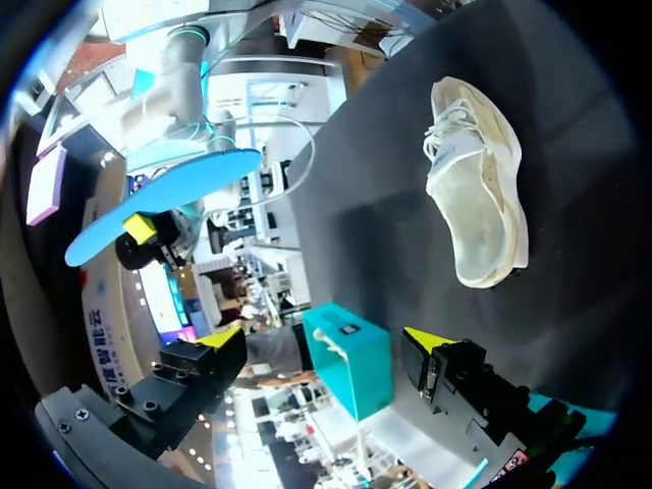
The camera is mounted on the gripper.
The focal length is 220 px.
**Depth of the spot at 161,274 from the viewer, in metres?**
Its depth is about 5.153 metres.

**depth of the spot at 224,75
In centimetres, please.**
130.4 centimetres from the camera.

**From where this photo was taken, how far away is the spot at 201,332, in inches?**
226.3 inches.

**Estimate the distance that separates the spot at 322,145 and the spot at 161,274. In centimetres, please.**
The distance is about 675.6 centimetres.

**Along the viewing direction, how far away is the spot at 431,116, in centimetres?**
The camera is 28.6 centimetres from the spot at 431,116.

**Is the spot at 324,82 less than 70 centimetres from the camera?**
No.

